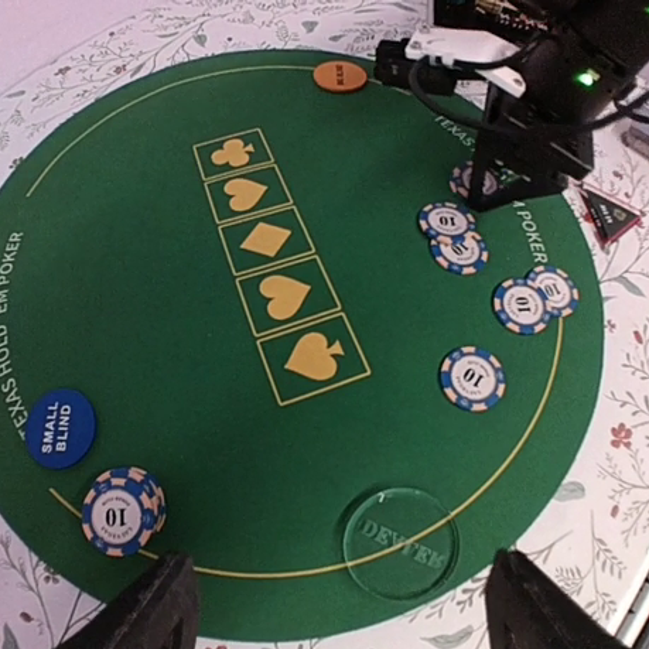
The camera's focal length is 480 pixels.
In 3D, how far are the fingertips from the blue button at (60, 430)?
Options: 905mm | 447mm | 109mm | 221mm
221mm

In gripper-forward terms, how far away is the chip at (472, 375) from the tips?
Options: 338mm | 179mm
179mm

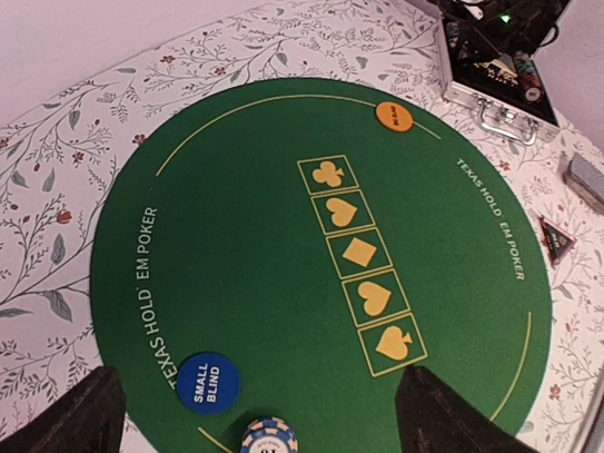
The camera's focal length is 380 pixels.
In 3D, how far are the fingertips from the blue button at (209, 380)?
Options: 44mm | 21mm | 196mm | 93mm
196mm

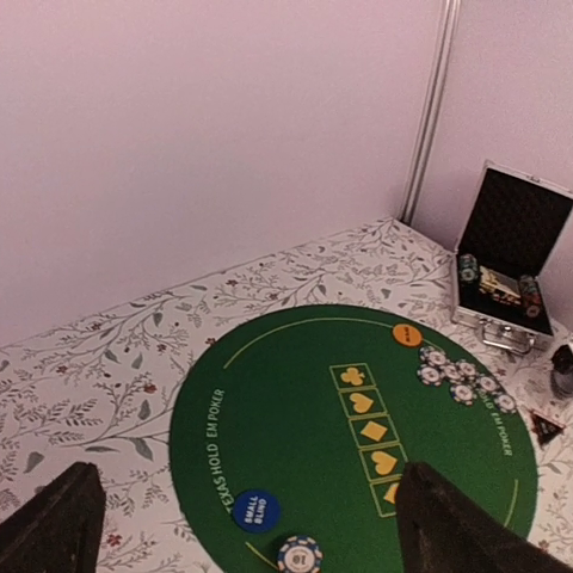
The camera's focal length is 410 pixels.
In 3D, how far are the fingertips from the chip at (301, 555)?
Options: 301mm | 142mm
301mm

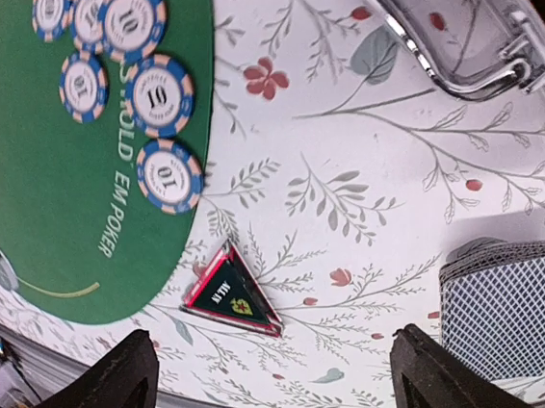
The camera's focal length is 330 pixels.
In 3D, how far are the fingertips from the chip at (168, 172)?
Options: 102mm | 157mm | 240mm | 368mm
102mm

